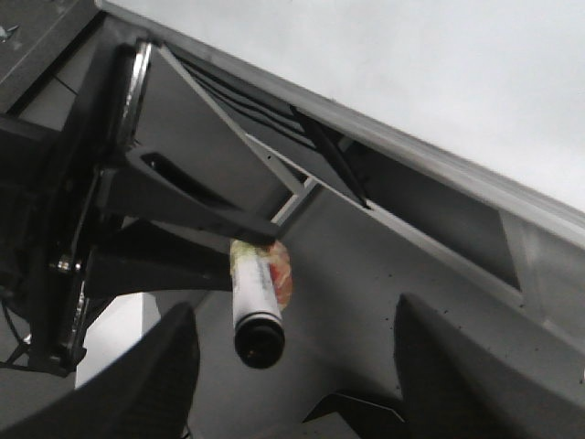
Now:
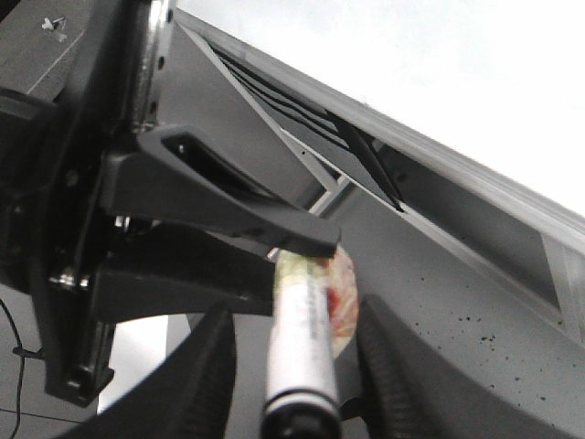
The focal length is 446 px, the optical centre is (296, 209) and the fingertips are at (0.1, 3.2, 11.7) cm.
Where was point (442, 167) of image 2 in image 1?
[409, 155]
